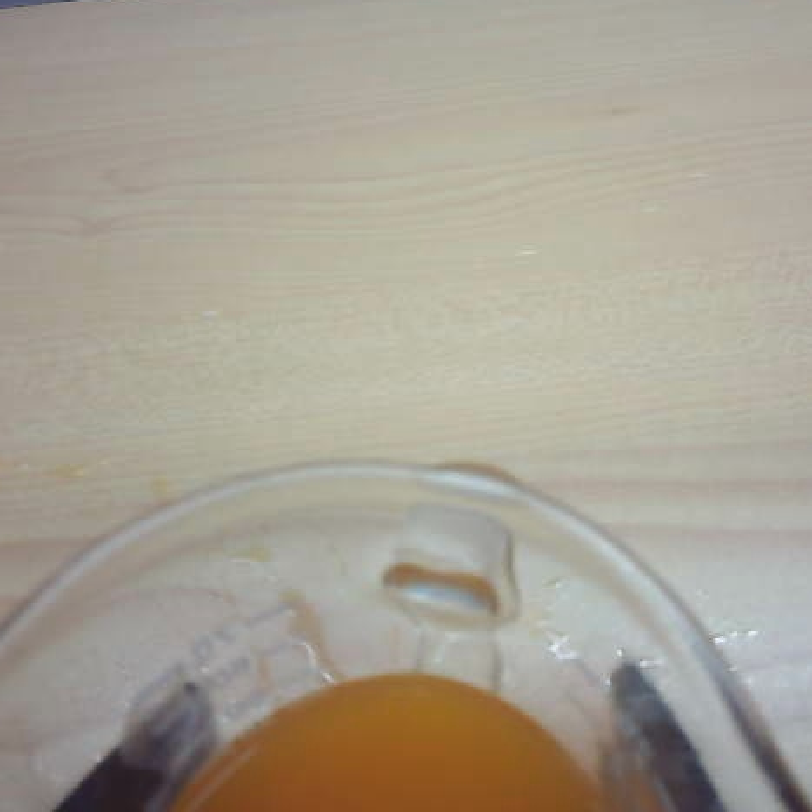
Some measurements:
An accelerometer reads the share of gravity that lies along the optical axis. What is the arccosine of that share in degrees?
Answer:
47
